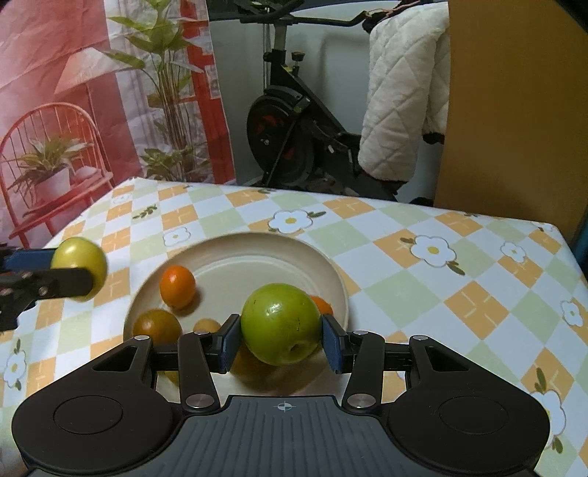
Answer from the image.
What distance separates the surface at 360,29 from the camera?
a) 356 centimeters
b) 727 centimeters
c) 174 centimeters
d) 85 centimeters
d
Tell me the distance between the surface at 113,294 and the surface at 140,183.
a) 36 centimeters
b) 21 centimeters
a
How far from the camera would you say the surface at 200,29 is?
a) 74 centimeters
b) 173 centimeters
c) 113 centimeters
d) 48 centimeters
a
